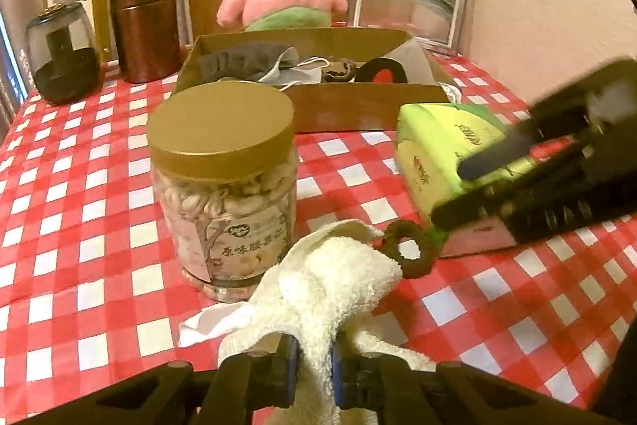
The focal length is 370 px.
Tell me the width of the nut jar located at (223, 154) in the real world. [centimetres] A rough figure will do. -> 9 centimetres
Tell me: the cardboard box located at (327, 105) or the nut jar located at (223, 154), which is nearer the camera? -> the nut jar
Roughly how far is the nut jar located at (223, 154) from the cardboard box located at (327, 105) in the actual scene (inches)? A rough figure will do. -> 9 inches
